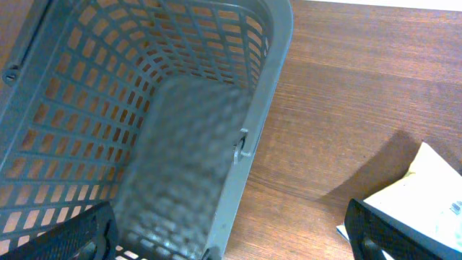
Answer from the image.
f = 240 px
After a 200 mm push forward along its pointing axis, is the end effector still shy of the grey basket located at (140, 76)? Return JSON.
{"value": true}
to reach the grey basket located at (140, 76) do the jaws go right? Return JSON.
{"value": false}
